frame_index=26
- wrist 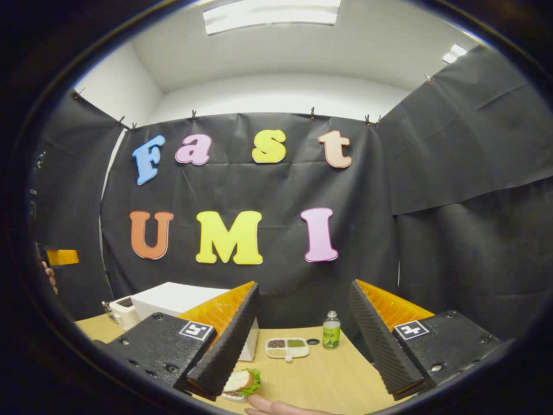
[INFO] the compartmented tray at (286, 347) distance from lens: 51.1 centimetres.
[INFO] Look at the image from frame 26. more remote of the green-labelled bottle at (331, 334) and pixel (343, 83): Pixel (343, 83).
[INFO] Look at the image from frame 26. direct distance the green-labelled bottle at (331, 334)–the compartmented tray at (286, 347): 19.5 centimetres.
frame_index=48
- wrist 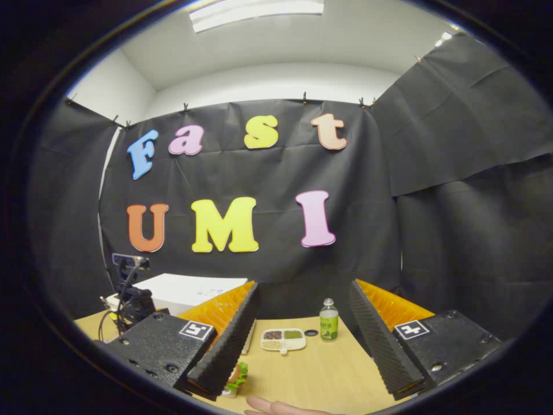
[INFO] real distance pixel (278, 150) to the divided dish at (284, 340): 98.7 centimetres.
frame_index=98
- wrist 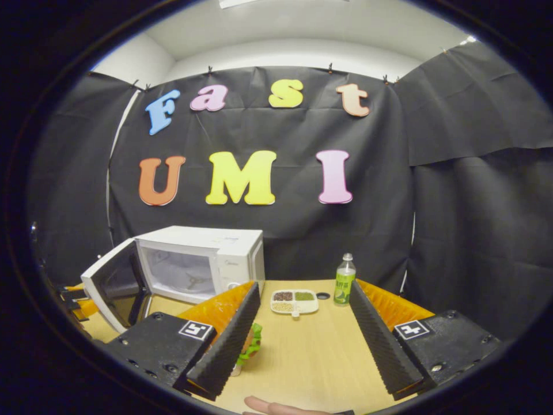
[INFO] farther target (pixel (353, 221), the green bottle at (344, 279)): Pixel (353, 221).
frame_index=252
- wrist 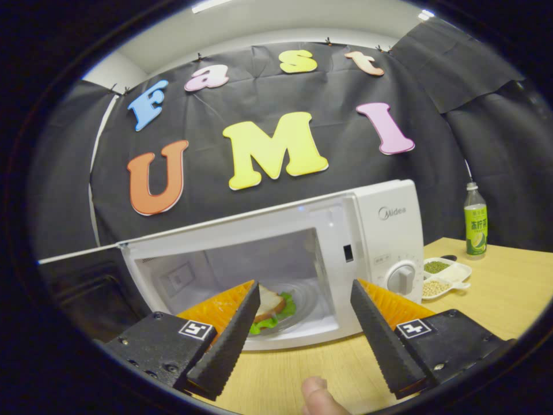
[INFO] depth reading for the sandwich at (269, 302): 26.9 centimetres.
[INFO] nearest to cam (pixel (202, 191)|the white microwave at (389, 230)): The white microwave at (389, 230).
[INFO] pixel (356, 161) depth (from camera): 58.7 centimetres.
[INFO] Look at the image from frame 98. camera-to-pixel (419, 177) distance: 71.3 centimetres.
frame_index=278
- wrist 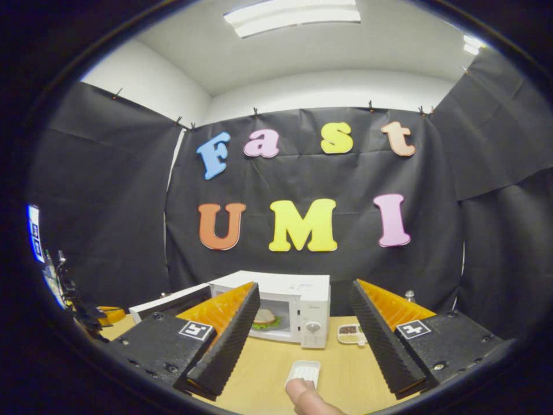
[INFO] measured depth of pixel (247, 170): 108.3 centimetres.
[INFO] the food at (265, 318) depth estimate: 57.1 centimetres.
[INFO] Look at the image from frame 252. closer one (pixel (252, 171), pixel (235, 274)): Pixel (235, 274).
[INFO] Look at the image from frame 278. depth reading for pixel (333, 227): 87.9 centimetres.
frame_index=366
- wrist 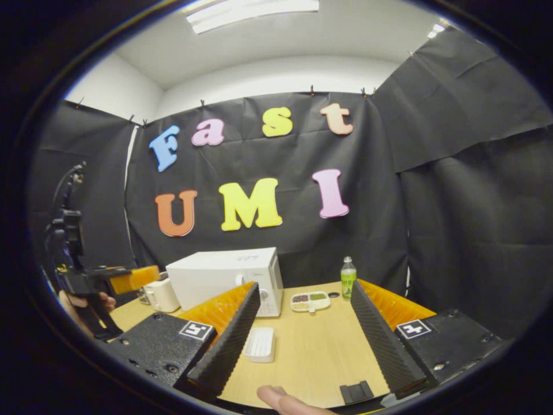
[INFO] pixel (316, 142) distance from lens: 100.7 centimetres.
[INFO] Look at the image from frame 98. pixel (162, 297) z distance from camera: 51.0 centimetres.
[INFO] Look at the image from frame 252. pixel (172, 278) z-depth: 30.7 centimetres.
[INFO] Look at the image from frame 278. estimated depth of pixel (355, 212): 86.2 centimetres.
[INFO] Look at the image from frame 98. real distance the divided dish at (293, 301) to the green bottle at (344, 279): 19.8 centimetres.
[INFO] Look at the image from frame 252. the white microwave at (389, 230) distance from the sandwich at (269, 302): 22.7 centimetres.
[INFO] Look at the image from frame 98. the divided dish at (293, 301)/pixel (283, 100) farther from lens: Pixel (283, 100).
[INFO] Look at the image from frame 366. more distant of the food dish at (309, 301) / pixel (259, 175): Pixel (259, 175).
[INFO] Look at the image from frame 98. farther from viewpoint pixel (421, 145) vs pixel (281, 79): Pixel (281, 79).
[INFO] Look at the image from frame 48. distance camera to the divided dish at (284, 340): 50.2 centimetres.
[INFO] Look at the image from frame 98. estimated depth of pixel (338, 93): 83.0 centimetres.
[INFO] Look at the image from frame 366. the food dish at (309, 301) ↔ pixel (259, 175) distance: 78.0 centimetres.
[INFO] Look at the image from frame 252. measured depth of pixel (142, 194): 57.6 centimetres.
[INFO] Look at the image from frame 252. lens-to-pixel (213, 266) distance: 44.7 centimetres.
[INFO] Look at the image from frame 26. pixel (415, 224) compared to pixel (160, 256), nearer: Pixel (415, 224).
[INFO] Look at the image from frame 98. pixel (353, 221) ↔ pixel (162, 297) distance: 91.7 centimetres.
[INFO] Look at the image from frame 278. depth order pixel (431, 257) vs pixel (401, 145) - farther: Pixel (401, 145).
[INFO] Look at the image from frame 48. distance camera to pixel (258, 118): 97.3 centimetres.
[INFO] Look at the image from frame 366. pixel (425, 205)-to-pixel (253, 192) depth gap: 32.8 centimetres.
